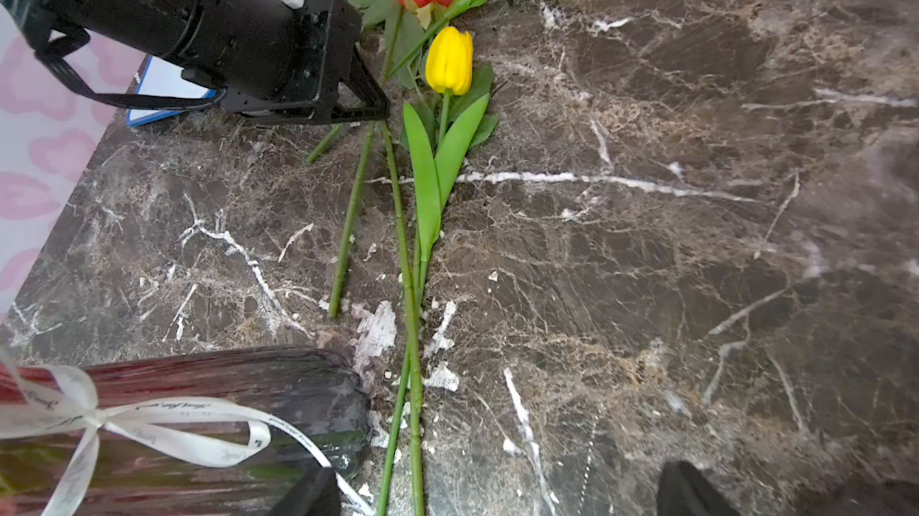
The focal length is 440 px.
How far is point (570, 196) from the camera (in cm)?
29.4
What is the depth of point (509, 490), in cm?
25.7
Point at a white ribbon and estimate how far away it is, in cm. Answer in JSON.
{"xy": [69, 409], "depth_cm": 15.4}
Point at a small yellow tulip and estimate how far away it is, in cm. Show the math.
Location: (450, 60)
Endpoints: (448, 92), (450, 26)
Apparent span = √((450 − 448)² + (92 − 26)²) = 66 px
Physical span ≈ 4.8 cm
Depth = focal length × physical span / apparent span = 440 × 4.8 / 66 = 32.0 cm
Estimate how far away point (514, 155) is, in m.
0.318
